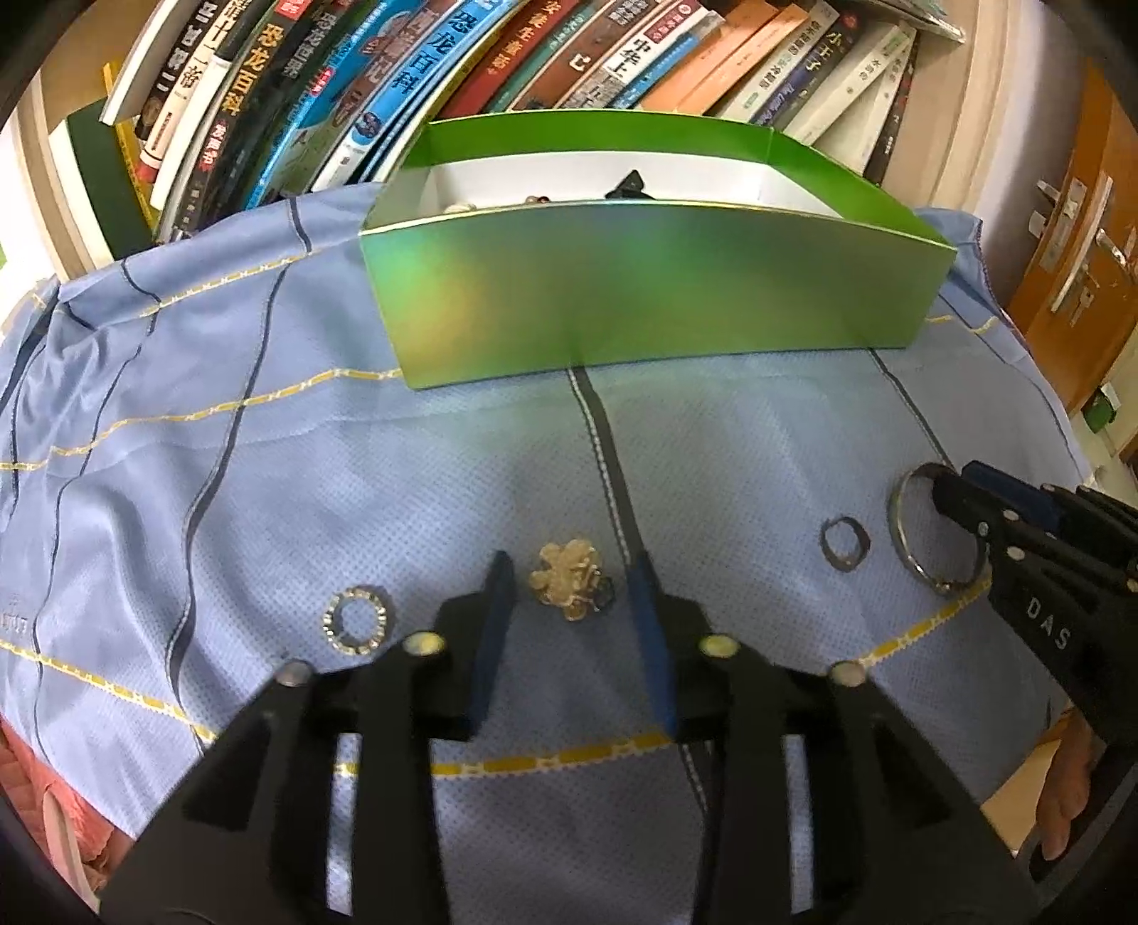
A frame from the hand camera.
direction to move the green open-topped box located at (760, 245) to reach the blue cloth located at (222, 454), left or right: left
Relative to the gold floral ornament, the green open-topped box located at (760, 245) is on the right in the image.
The answer for where the gold floral ornament is vertically in the image relative to the green open-topped box located at (760, 245) is down.
Looking at the image, the blue cloth located at (222, 454) is positioned relative to the green open-topped box located at (760, 245) in this vertical direction: down.
